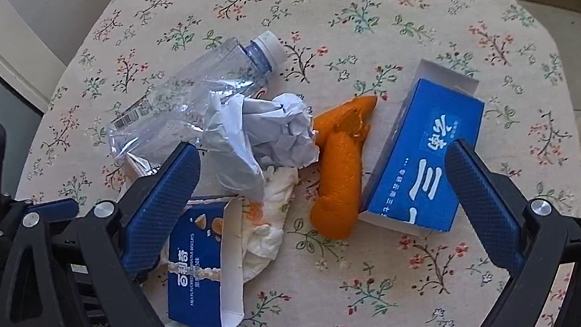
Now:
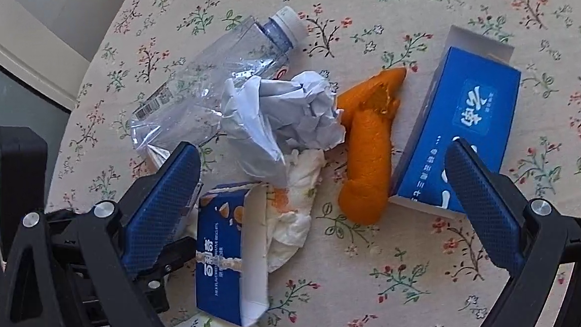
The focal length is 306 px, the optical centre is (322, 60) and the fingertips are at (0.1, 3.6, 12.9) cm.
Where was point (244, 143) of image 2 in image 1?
[227, 156]
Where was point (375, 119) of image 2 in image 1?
[348, 141]
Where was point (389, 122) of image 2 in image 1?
[360, 145]
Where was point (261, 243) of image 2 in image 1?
[236, 254]
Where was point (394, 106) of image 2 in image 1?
[365, 130]
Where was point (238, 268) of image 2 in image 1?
[217, 278]
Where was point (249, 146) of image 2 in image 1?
[231, 159]
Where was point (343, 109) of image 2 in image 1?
[318, 131]
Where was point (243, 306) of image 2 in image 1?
[222, 316]
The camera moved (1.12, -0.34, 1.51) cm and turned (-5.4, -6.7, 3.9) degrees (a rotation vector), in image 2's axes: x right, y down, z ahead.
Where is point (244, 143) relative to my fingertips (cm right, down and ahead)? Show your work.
In image 1: (227, 156)
Lens distortion: too large to triangulate
Estimated depth ≈ 16.4 cm
Right of the camera ≈ -4.4 cm
Down from the camera ≈ 4.7 cm
Offset = (right, down, depth) − fingertips = (-4.4, 4.7, 16.4) − (0.1, 3.6, 12.9) = (-4.5, 1.1, 3.5) cm
Between the fingers? no
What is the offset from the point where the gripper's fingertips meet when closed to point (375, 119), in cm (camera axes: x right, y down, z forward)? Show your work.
In image 1: (348, 141)
Lens distortion: small
Without the rotation = (348, 141) rotated by (5.4, 6.7, -3.9) degrees = (388, 109)
Shift in x = 388 − 375 = 13 px
Pixels from centre = 388 − 322 = 66 px
Depth = (focal length × move right − pixels from centre × move ahead) ÷ shift = (306 × 1.12 − 66 × 1.51) ÷ 13 = (342.72 − 99.66) ÷ 13 = 243.06 ÷ 13 = 18.7 cm
Right of the camera = (x − centre x) × depth ÷ focal length = (375 − 322) × 18.7 ÷ 306 = 3.2 cm
Down from the camera = (y − centre y) × depth ÷ focal length = (119 − 60) × 18.7 ÷ 306 = 3.6 cm
Offset = (right, down, depth) − fingertips = (3.2, 3.6, 18.7) − (0.1, 3.6, 12.9) = (3.1, 0.0, 5.8) cm
Between the fingers? no
